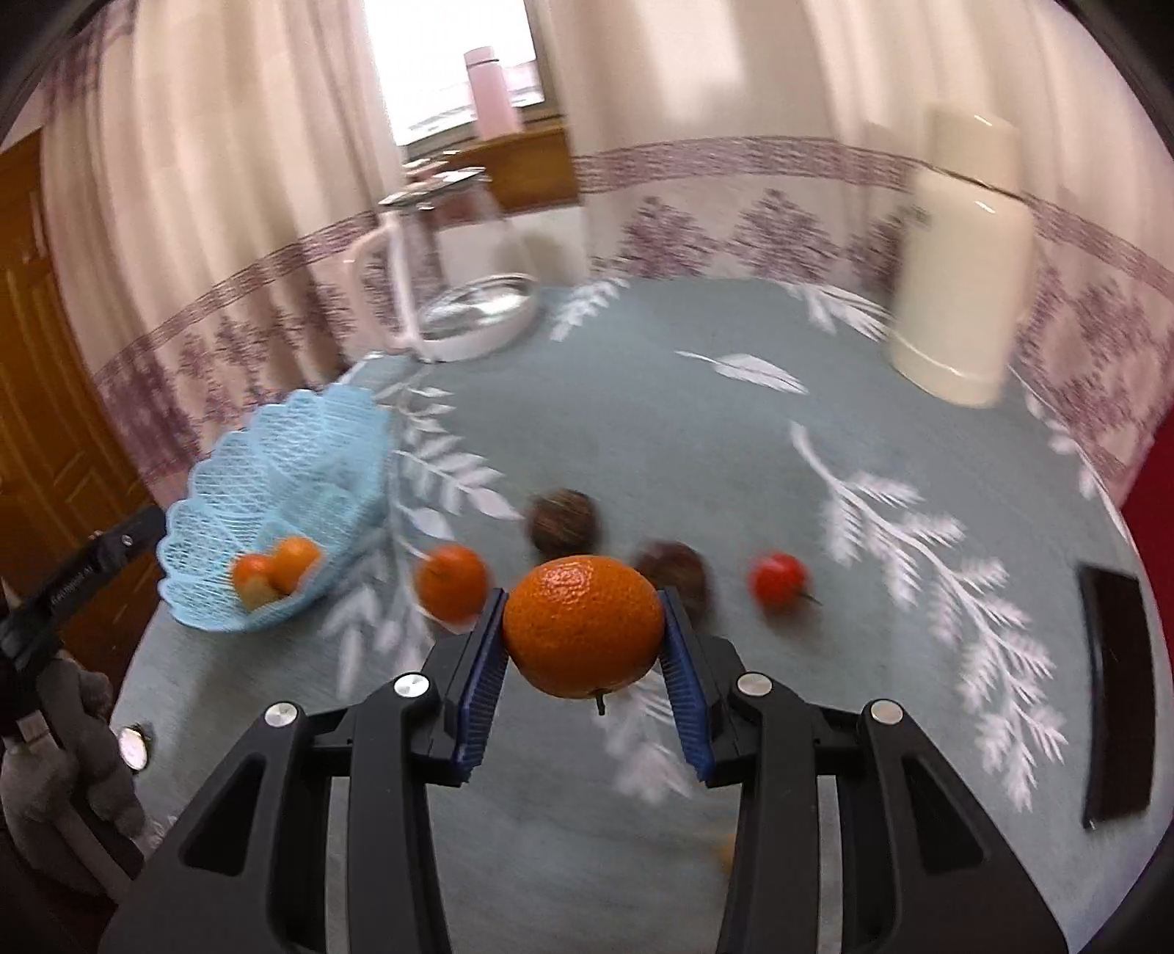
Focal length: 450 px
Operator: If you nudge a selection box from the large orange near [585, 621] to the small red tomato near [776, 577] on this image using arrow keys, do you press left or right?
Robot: right
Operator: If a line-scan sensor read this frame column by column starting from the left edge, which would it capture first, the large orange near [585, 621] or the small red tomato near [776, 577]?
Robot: the large orange
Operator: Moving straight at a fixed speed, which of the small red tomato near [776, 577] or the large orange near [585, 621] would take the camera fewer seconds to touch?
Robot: the large orange
